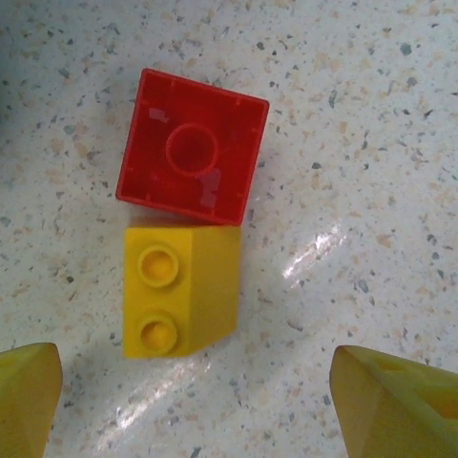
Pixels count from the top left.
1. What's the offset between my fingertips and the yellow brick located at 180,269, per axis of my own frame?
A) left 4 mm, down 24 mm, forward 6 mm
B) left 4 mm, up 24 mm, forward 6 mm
B
